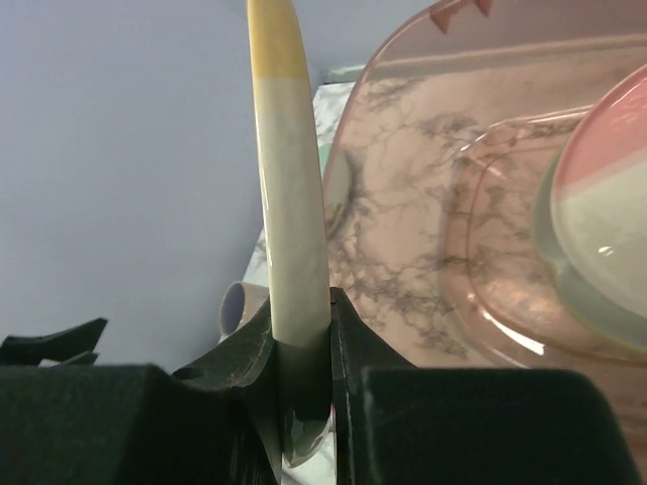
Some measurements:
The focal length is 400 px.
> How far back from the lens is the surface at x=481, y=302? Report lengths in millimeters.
About 411 mm.
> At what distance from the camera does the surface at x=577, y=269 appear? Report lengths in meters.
It's roughly 0.295 m from the lens.
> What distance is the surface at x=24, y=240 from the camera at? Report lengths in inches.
The surface at x=24, y=240 sits about 27.0 in away.
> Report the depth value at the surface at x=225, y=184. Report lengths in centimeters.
82.9 cm from the camera.
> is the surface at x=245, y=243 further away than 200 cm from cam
No
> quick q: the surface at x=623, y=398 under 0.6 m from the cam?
Yes
